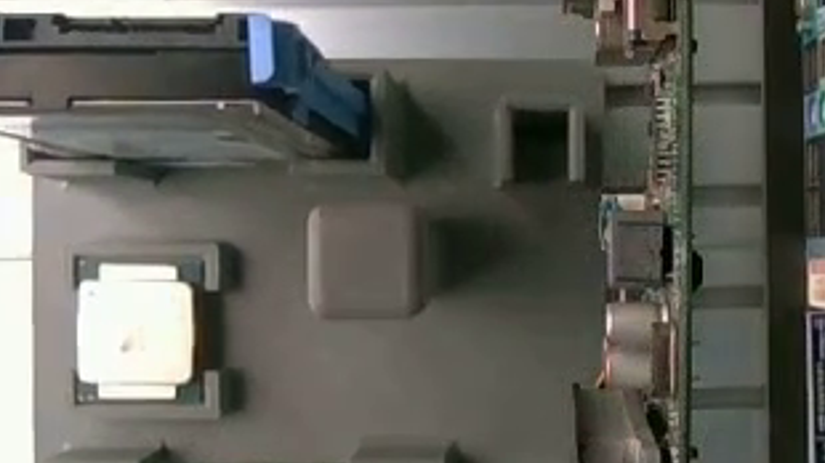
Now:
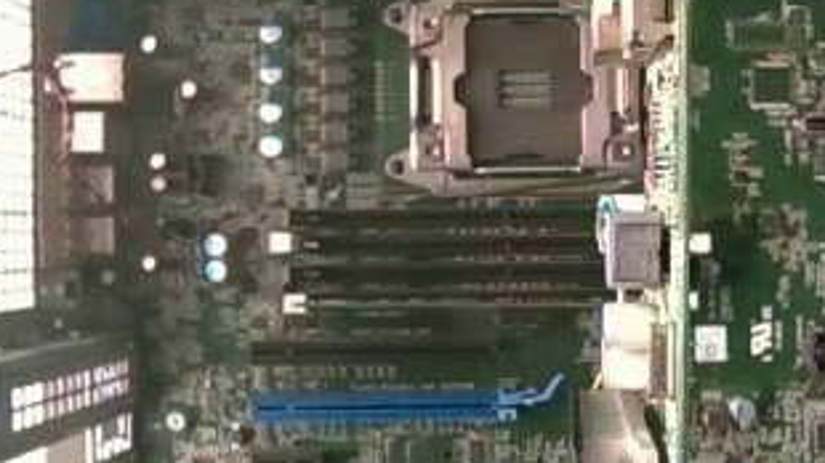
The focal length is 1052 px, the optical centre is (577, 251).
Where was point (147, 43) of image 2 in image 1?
out of view
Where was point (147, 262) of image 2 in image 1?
out of view
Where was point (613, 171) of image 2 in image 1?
out of view
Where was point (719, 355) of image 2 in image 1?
out of view
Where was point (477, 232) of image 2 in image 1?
out of view
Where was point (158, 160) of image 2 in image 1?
out of view
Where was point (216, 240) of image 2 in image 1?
out of view
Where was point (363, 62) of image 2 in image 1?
out of view
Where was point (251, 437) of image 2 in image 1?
out of view
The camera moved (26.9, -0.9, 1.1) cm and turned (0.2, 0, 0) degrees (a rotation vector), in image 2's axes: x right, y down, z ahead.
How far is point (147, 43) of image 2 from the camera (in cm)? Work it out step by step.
Same point in image 1: out of view, so can't triangulate
Estimated depth ≈ 37.7 cm
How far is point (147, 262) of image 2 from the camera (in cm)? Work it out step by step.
Same point in image 1: out of view, so can't triangulate
Estimated depth ≈ 37.4 cm
